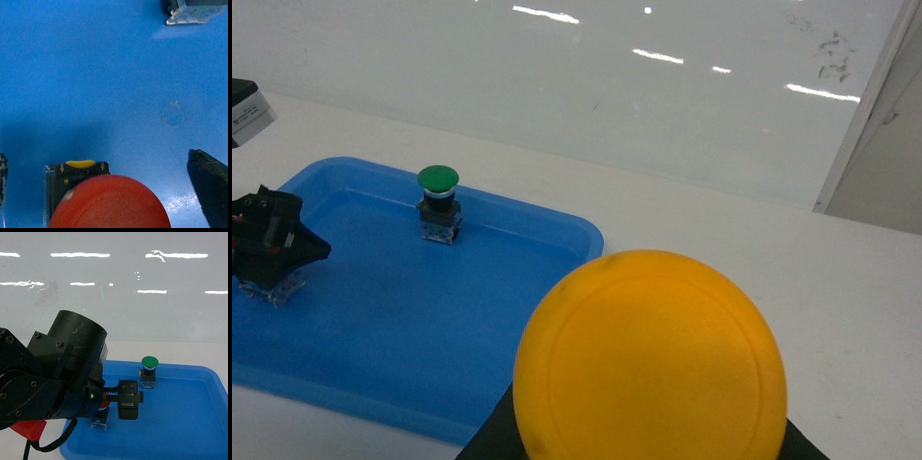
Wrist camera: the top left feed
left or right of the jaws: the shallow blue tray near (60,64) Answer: left
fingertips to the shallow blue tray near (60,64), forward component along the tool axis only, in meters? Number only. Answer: 0.068
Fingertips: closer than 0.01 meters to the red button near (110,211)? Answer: no
